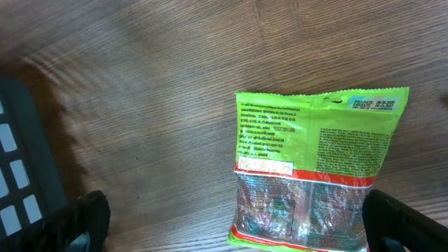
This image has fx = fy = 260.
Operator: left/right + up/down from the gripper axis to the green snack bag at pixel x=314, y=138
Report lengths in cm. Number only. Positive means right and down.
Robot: [+6.6, +4.3]
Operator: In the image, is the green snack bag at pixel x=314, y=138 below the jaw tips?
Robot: no
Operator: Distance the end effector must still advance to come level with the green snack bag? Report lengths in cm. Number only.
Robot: 11.8
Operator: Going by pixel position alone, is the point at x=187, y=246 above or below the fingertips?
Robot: below
